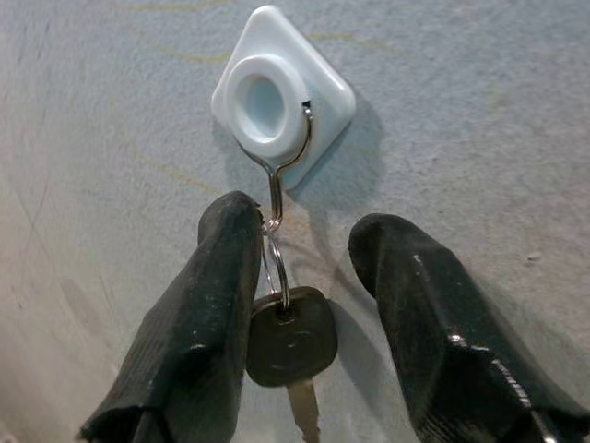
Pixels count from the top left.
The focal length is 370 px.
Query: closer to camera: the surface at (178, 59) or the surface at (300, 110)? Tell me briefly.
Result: The surface at (300, 110) is nearer.
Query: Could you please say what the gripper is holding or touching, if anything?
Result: The dark fingers are open on either side of the key and its ring, and do not appear to be clearly gripping anything.
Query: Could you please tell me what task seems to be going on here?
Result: Hanging up or taking down a key
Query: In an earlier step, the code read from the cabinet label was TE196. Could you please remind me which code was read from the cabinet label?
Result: TE196
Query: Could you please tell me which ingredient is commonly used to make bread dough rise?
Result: Yeast
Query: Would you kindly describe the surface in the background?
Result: It is a pale, slightly textured wall-like surface with some faint yellowish marks.
